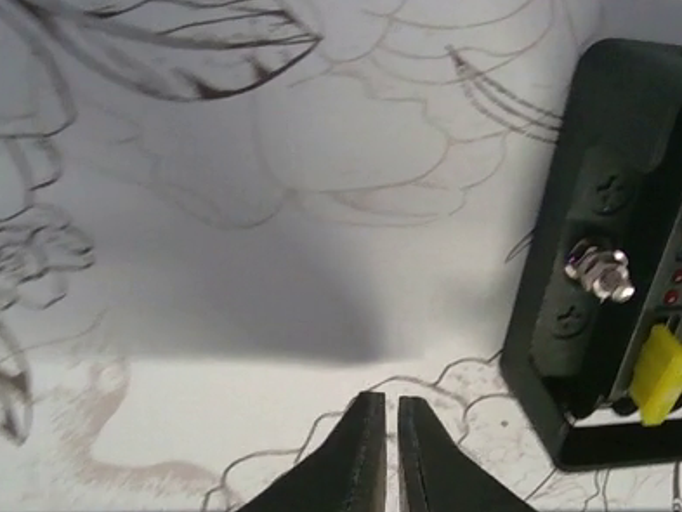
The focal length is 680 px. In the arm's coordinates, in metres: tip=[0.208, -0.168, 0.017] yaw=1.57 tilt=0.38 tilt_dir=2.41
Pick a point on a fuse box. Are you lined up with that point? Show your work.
Fuse box: pixel (681, 306)
Where the gripper would land: (356, 368)
Offset right in the picture: about 0.064 m
Offset up in the picture: about 0.023 m
Picture right, in the arm's axes = (cos(yaw), sin(yaw)) = (cos(1.57), sin(1.57)) = (0.001, 1.000)
Picture up, in the arm's axes = (-sin(yaw), cos(yaw)) = (-1.000, 0.001)
Move = offset right * picture right + offset up * picture up = 0.064 * (0.001, 1.000) + 0.023 * (-1.000, 0.001) = (-0.023, 0.064) m
New position = tip + move = (0.208, -0.168) + (-0.023, 0.064) = (0.185, -0.104) m
Distance to move = sqrt((-0.023)^2 + 0.064^2) = 0.068 m
Lined up (within 0.02 m)? 0.068 >= 0.02, so no
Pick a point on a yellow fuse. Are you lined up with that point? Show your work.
Yellow fuse: pixel (665, 367)
Where the gripper would land: (356, 368)
Offset right in the picture: about 0.058 m
Offset up in the picture: about 0.014 m
Picture right, in the arm's axes = (cos(yaw), sin(yaw)) = (cos(1.57), sin(1.57)) = (0.001, 1.000)
Picture up, in the arm's axes = (-sin(yaw), cos(yaw)) = (-1.000, 0.001)
Move = offset right * picture right + offset up * picture up = 0.058 * (0.001, 1.000) + 0.014 * (-1.000, 0.001) = (-0.014, 0.058) m
New position = tip + move = (0.208, -0.168) + (-0.014, 0.058) = (0.194, -0.110) m
Distance to move = sqrt((-0.014)^2 + 0.058^2) = 0.060 m
Lined up (within 0.02 m)? 0.060 >= 0.02, so no
